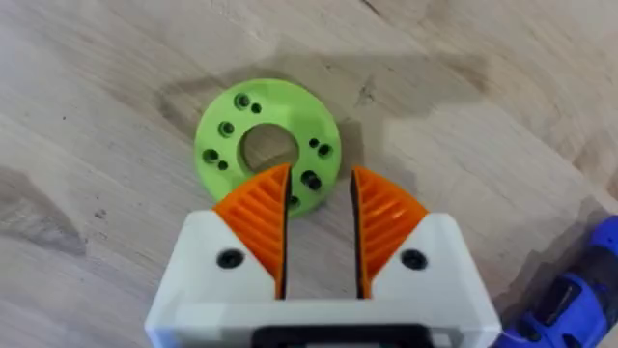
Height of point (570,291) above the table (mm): 28
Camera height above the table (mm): 232
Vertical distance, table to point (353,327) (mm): 160
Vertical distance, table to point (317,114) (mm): 20
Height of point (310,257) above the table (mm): 0
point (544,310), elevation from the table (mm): 25
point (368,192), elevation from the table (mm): 100
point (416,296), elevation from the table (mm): 151
